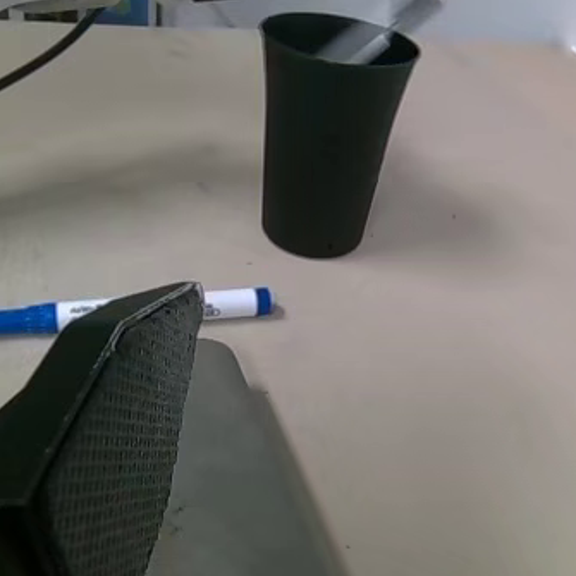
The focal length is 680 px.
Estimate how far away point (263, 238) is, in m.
0.363
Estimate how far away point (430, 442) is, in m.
0.261
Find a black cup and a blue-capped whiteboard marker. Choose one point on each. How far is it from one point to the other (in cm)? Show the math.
Black cup: at (327, 174), depth: about 32.5 cm
Blue-capped whiteboard marker: at (246, 303), depth: about 30.1 cm
Gap in the image plane: about 7.0 cm
Depth gap = 32.5 - 30.1 = 2.4 cm
Total distance = sqrt(gap in the image plane^2 + depth gap^2) = sqrt(7.0^2 + 2.4^2) = 7.4 cm
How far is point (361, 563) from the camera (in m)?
0.219
